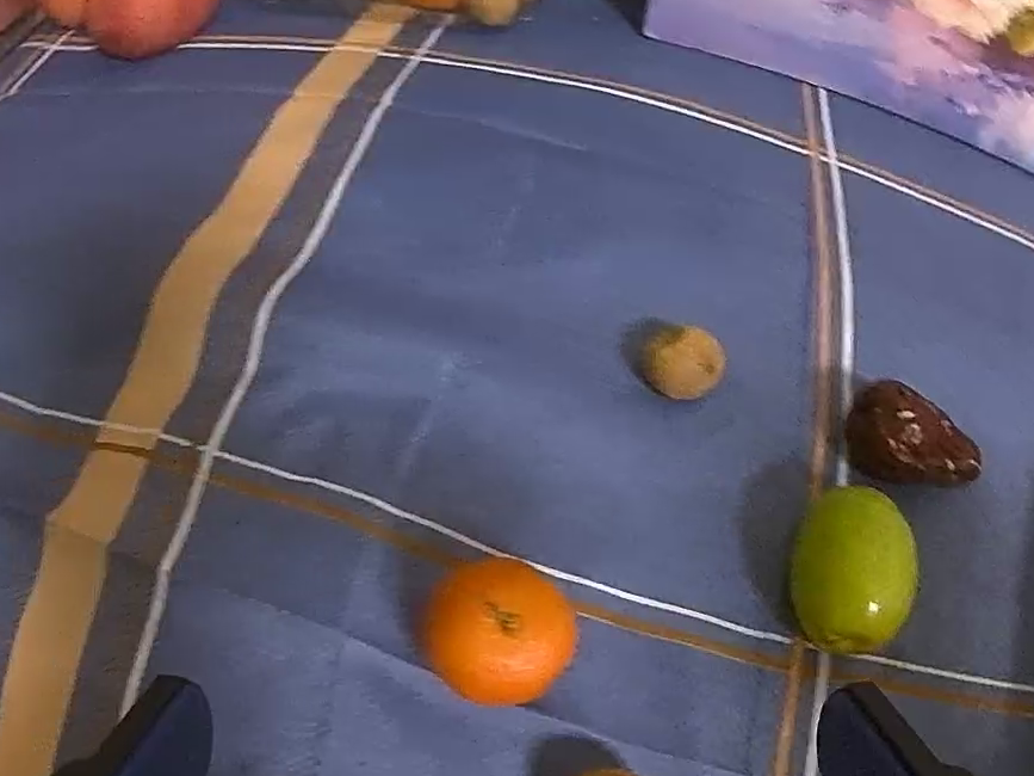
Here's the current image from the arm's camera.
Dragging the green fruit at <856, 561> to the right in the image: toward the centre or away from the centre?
away from the centre
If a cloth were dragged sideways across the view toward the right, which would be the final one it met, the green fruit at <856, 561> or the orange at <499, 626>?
the green fruit
